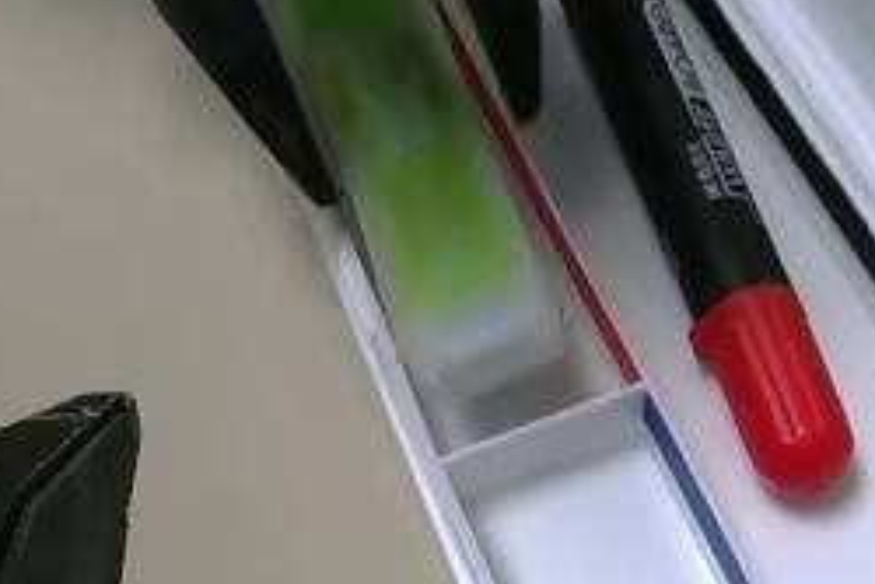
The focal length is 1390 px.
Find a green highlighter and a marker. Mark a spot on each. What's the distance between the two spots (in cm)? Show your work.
Green highlighter: at (400, 138), depth ≈ 23.5 cm
Marker: at (680, 138), depth ≈ 24.1 cm
Difference across the image ≈ 4.9 cm
Depth difference = 24.1 - 23.5 = 0.6 cm
Straight-line distance = √(difference across the image² + depth difference²) = √(4.9² + 0.6²) = 4.9 cm
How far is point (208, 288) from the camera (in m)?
0.253
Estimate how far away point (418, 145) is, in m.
0.234
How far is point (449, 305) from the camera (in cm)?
21.7
